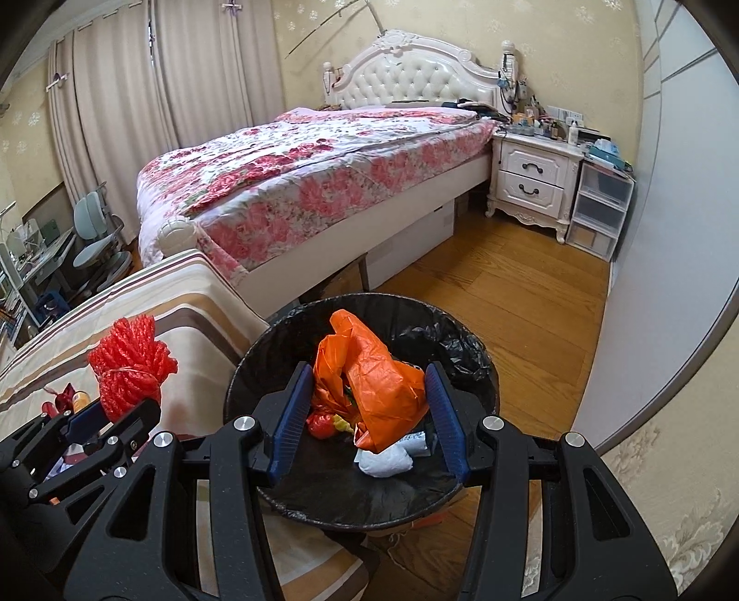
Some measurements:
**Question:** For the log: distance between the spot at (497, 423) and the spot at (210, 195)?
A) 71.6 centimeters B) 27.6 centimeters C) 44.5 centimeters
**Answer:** A

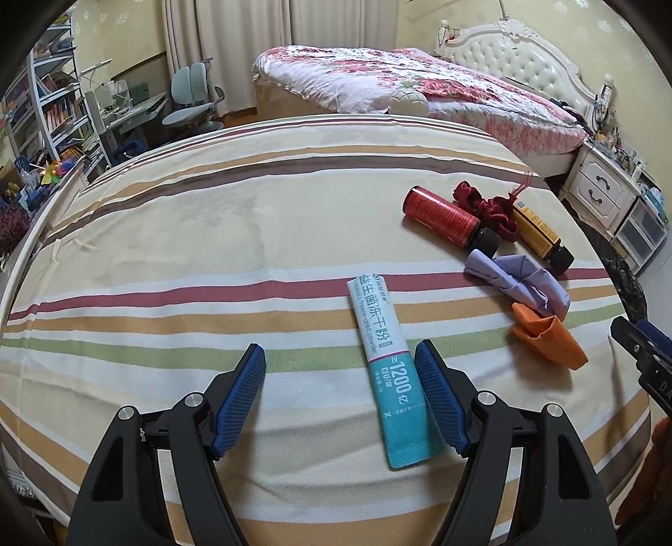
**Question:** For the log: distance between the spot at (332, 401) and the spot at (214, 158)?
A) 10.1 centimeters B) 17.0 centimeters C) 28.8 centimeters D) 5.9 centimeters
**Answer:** C

